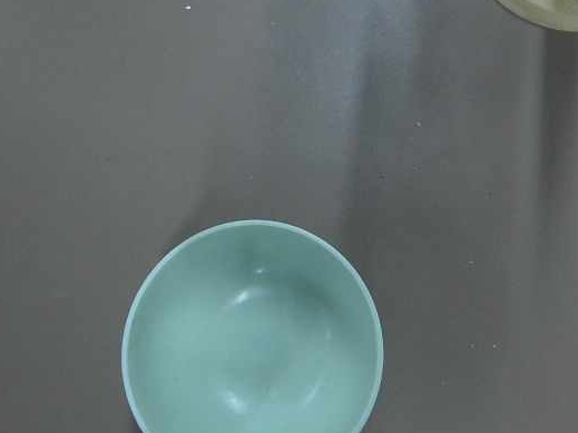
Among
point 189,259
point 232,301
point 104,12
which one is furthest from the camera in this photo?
point 104,12

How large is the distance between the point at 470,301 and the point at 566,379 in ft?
0.24

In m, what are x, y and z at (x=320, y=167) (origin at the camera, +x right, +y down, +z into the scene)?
(0.021, -0.033, 0.341)

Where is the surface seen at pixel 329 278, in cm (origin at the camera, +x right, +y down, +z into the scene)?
(2.3, 3.6, 29.3)

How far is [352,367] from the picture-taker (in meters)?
0.29

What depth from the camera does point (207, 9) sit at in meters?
0.37

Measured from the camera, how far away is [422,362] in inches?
12.39

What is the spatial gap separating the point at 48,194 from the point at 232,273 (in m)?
0.14

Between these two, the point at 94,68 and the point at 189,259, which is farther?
the point at 94,68

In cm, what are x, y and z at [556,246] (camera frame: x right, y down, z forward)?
(16.9, 1.9, 32.1)

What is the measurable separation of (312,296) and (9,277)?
0.646 ft

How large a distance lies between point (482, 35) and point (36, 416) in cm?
38.2

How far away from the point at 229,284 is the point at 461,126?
7.23 inches

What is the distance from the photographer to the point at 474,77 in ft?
1.13

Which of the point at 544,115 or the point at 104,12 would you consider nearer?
the point at 544,115

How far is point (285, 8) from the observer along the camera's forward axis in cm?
36.2

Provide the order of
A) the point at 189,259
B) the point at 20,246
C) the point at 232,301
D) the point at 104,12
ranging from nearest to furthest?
1. the point at 189,259
2. the point at 232,301
3. the point at 20,246
4. the point at 104,12

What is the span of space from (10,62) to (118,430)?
261mm

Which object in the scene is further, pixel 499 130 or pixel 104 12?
pixel 104 12

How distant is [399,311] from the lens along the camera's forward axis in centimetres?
32.1

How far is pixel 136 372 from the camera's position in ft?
0.91

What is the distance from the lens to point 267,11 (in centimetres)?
36.3

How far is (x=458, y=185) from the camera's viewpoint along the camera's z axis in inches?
13.08
